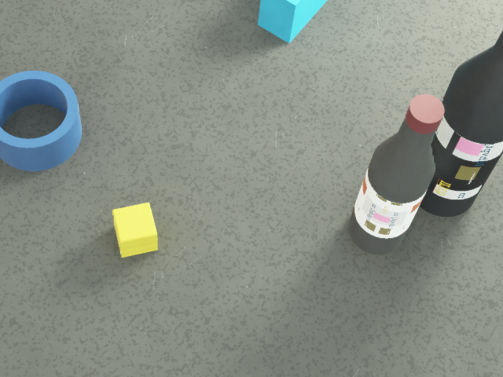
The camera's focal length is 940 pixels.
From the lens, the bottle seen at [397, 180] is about 858 mm away.
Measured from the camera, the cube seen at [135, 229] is 937 mm away.
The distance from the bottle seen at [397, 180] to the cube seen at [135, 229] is 266 mm.
